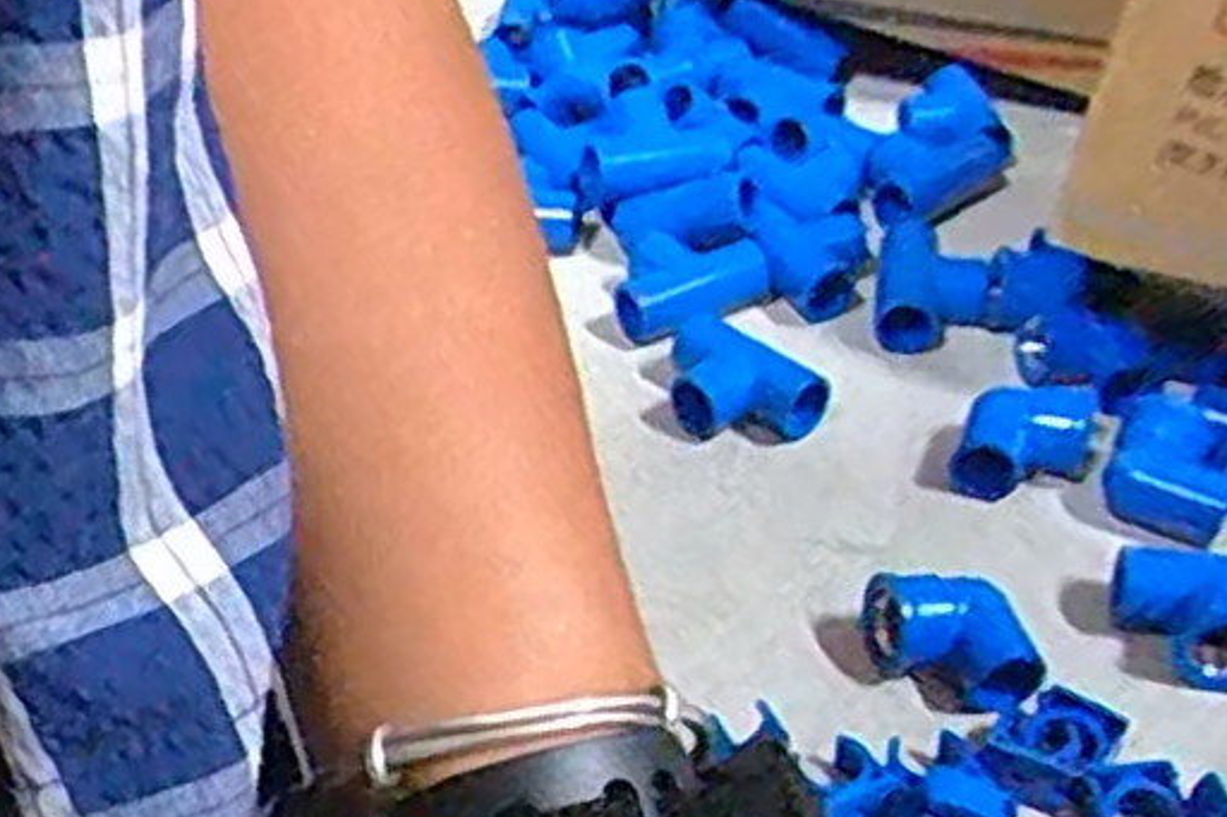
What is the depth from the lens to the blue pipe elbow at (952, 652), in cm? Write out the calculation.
Opposite edges: (864, 643), (1034, 644)
Actual size across the view ~ 5.5 cm
Size in pixels = sqrt((1034 - 864)**2 + (644 - 643)**2) = 170 px
Focal length ~ 1590 px
Distance = focal length * actual size / size in pixels = 1590 * 5.5 / 170 = 51.4 cm
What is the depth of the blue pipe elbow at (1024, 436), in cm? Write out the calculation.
Opposite edges: (952, 451), (1093, 451)
Actual size across the view ~ 5.2 cm
Size in pixels = 1093 - 952 = 141 px
Distance = focal length * actual size / size in pixels = 1590 * 5.2 / 141 = 58.6 cm
